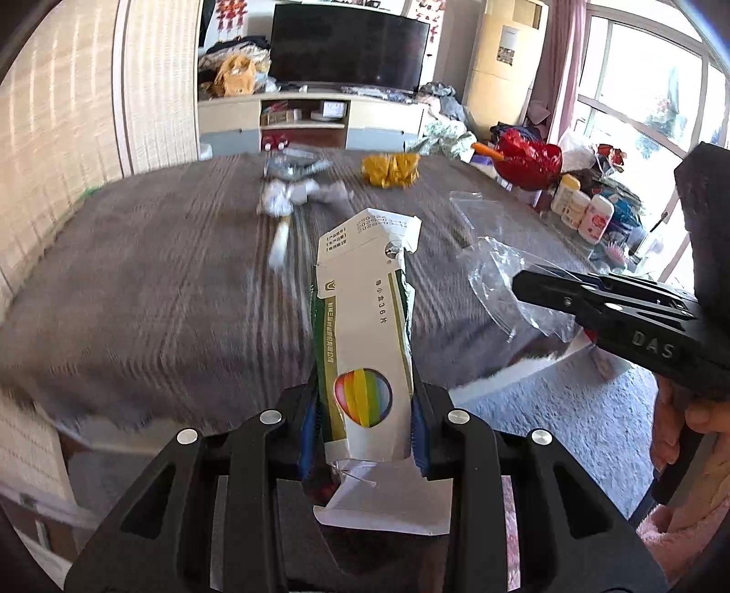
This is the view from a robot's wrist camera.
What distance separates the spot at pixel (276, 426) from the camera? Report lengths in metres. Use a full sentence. The camera sees the spot at pixel (276, 426) at a depth of 0.072 m.
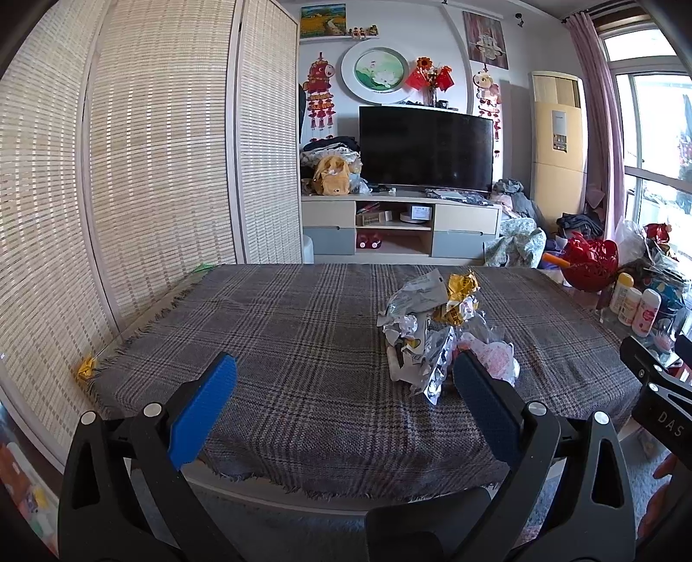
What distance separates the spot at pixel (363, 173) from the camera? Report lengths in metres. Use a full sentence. The camera sees the spot at pixel (363, 173) at a depth of 1.876 m.
